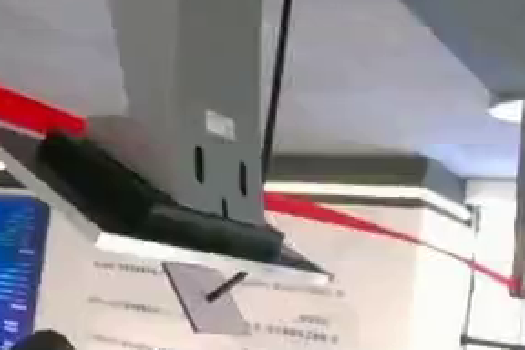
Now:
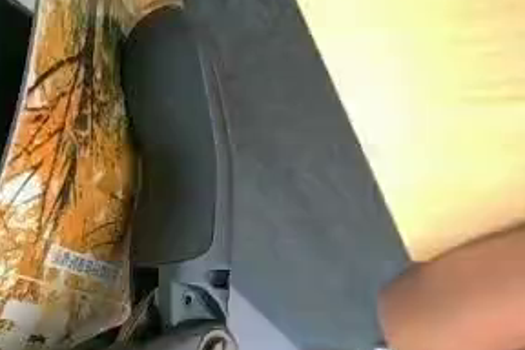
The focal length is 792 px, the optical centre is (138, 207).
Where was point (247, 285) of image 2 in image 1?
[434, 15]
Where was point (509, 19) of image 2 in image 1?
out of view
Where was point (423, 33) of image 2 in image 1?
out of view
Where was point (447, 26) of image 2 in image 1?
out of view
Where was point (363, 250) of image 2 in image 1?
out of view
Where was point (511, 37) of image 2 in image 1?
out of view
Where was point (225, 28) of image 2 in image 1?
out of view
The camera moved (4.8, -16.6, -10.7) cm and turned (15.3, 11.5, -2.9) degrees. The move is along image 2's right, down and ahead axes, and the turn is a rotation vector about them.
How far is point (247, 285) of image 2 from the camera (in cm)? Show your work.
Same point in image 1: (434, 15)
Lens distortion: small
Without the rotation = (434, 15) rotated by (-15.3, -11.5, 2.9) degrees = (261, 245)
Shift in y = 245 − 285 = -40 px
Pixels from centre = 245 − 207 = 38 px
Depth = (focal length × move down − pixels from centre × move ahead) / shift = (792 × (-16.6) − 38 × (-10.7)) / (-40) = (-13147.2 − (-406.6)) / (-40) = -12740.6 / (-40) = 318.5 cm
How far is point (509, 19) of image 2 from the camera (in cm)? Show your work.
Same point in image 1: out of view, so can't triangulate
Depth by eye ≈ 33.0 cm
